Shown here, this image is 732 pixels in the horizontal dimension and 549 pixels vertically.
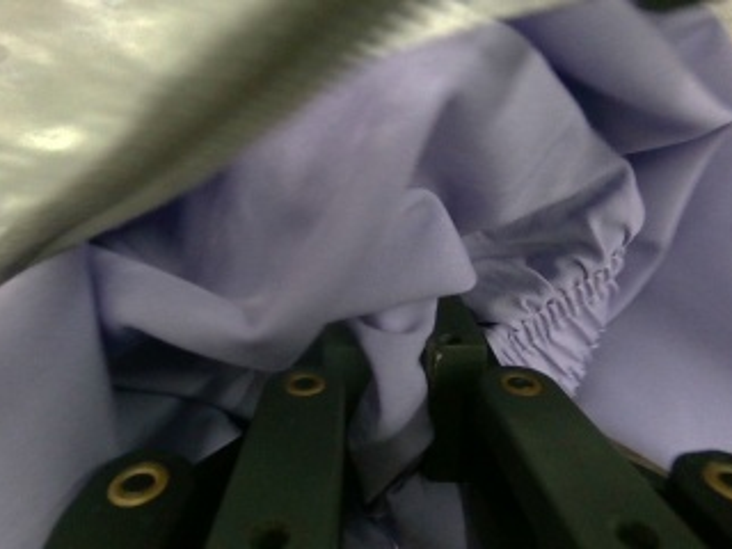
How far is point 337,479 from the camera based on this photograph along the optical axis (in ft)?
0.184

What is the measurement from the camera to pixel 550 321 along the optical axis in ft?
0.416

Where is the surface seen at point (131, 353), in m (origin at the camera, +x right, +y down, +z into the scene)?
(-0.043, 0.014, 0.087)

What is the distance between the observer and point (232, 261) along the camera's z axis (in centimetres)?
9.3

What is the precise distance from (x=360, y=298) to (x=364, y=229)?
0.011m

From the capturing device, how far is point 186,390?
9.1 cm

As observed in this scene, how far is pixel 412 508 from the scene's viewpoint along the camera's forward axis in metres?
0.078

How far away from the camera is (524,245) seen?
129 mm

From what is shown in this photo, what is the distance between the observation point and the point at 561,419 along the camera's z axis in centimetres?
6.7

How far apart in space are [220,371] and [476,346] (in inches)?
1.86

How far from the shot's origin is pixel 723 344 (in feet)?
0.578

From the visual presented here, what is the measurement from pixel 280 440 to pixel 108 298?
44 millimetres

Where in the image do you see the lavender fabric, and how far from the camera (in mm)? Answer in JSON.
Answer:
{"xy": [390, 344], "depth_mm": 82}

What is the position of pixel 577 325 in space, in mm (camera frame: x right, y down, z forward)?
(55, 13, 132)
